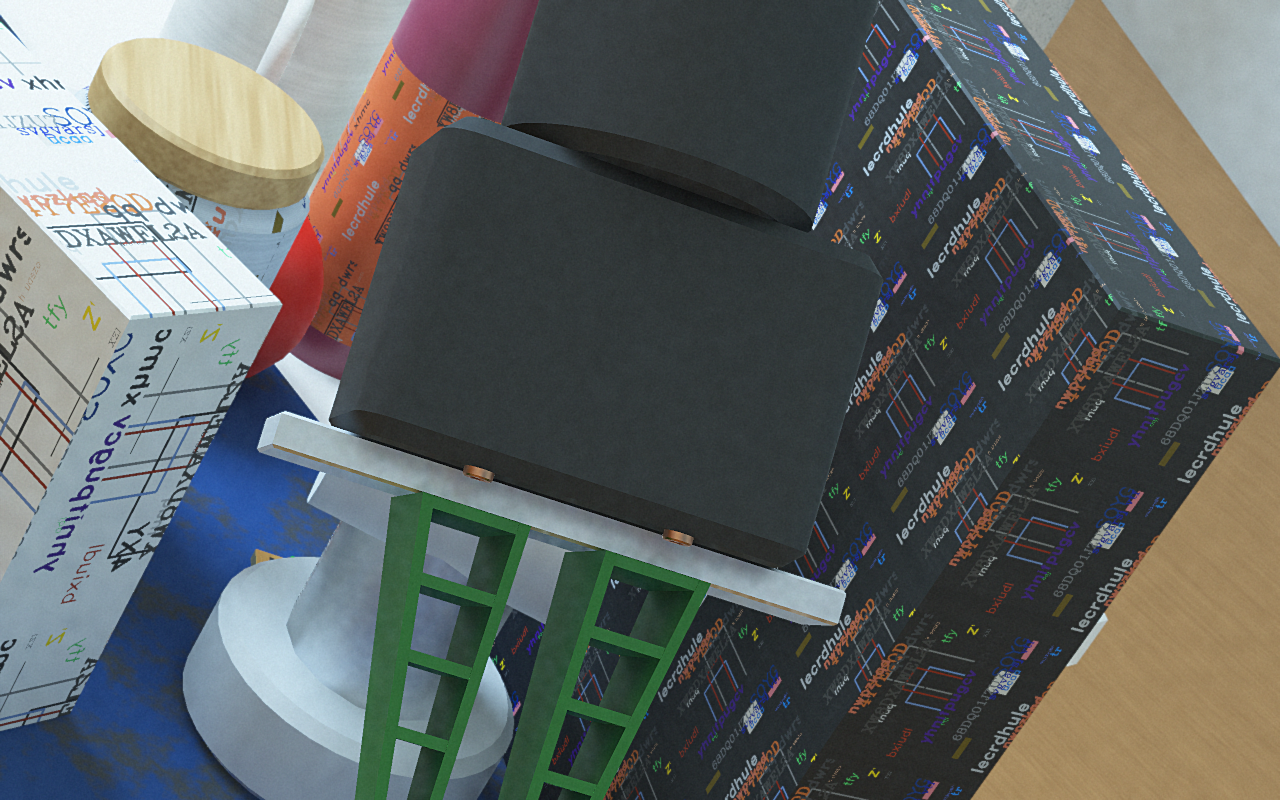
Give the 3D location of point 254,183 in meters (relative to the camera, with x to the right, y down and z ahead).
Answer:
(-0.114, -0.064, 0.856)

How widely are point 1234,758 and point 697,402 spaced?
8.896 ft

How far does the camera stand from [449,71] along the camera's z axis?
1.036m

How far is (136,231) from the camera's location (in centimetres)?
77.9

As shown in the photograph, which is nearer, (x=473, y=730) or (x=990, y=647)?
(x=990, y=647)

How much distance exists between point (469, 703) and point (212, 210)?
1.399 feet

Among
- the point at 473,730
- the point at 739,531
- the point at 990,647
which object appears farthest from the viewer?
the point at 473,730

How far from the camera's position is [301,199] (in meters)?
0.890

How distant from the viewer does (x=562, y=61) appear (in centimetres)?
46.2

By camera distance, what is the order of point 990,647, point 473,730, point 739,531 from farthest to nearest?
point 473,730
point 990,647
point 739,531

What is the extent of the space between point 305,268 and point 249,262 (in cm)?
14.4

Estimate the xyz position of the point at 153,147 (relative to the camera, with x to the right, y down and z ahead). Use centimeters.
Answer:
(-14.2, -7.4, 84.7)

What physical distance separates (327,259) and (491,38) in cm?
10.9

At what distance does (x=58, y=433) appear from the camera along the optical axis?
0.761 metres

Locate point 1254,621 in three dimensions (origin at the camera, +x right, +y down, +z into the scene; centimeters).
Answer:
(71.8, 25.9, 338.5)

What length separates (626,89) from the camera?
1.493 ft

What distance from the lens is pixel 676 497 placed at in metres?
0.458

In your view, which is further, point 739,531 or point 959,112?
point 959,112

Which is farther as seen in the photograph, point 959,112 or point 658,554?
point 959,112

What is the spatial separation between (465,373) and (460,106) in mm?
600

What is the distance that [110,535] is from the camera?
2.636 ft

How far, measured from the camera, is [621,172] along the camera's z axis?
0.461 metres

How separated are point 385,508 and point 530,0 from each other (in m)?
0.271
